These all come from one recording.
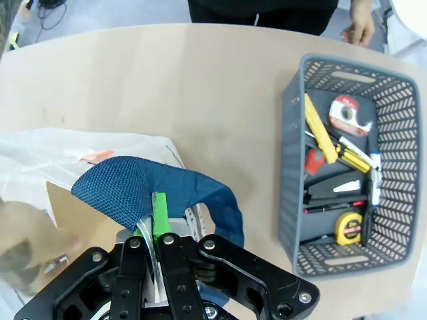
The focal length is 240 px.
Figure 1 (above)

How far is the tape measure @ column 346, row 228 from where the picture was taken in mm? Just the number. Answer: 323
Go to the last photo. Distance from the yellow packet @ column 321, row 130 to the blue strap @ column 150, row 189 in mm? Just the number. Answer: 251
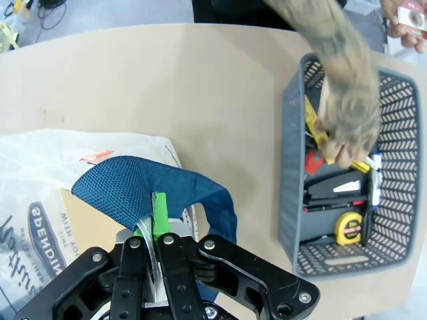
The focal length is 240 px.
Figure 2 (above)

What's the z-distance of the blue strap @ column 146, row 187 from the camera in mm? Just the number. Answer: 139
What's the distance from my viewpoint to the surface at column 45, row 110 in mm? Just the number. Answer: 330
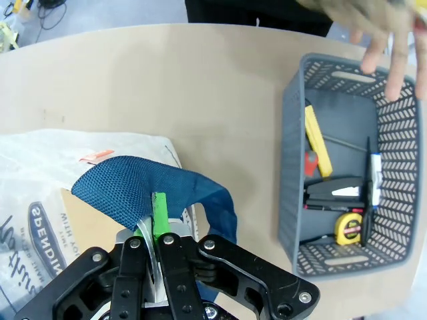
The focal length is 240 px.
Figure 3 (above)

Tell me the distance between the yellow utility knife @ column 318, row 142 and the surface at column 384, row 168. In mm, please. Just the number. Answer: 117
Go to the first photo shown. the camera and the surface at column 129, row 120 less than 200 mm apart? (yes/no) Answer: No
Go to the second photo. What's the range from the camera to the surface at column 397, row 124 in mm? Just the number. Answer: 267
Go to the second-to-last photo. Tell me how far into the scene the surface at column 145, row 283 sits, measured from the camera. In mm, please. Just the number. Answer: 84
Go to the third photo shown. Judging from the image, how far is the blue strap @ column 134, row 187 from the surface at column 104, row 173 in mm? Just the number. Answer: 19
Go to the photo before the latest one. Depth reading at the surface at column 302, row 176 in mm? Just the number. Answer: 244
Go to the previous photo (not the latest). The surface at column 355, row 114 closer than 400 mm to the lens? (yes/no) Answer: Yes
